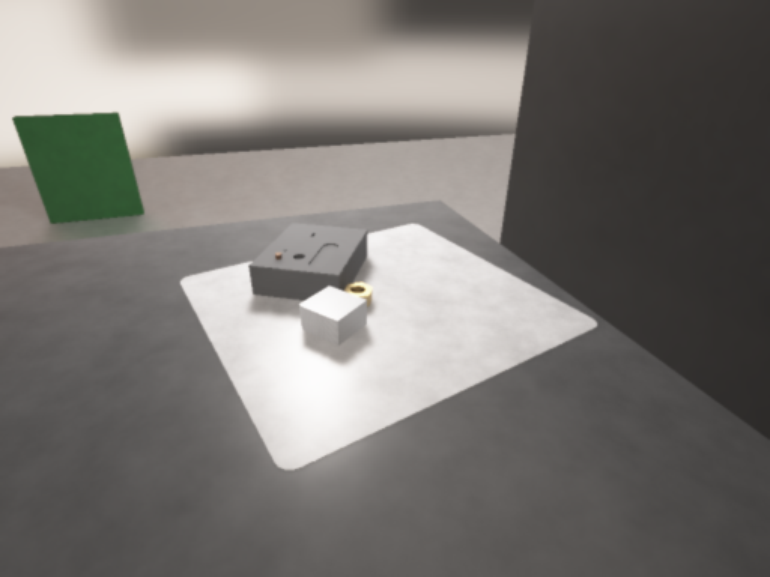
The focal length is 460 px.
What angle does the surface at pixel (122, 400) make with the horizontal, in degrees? 0
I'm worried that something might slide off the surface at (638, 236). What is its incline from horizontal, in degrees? 90
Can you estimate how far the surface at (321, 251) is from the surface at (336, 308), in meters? 0.162
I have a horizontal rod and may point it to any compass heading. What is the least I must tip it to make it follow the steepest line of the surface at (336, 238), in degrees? 2
